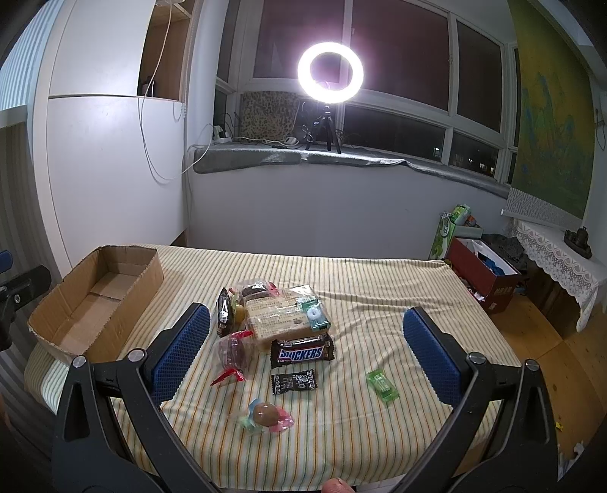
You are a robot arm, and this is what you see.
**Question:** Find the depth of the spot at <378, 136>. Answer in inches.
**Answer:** About 57.1 inches.

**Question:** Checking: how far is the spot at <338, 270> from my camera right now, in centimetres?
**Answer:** About 46.0 centimetres.

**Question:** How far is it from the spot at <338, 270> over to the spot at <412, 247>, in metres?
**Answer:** About 0.663 metres.

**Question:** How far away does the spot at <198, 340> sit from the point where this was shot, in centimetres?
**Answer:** About 9.2 centimetres.

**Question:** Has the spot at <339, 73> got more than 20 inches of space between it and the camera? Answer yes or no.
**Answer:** Yes.

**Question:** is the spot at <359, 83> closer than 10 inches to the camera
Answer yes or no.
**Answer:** No.

